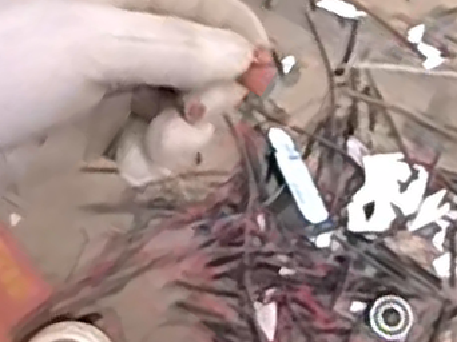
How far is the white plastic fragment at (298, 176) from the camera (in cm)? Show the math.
Opposite edges: (271, 127), (320, 224)
Real size ≈ 9.7 cm
Size in pixels = √((320 - 271)² + (224 - 127)²) = 109 px
Focal length ≈ 940 px
Distance from the camera = focal length × real size / size in pixels = 940 × 9.7 / 109 = 83.7 cm
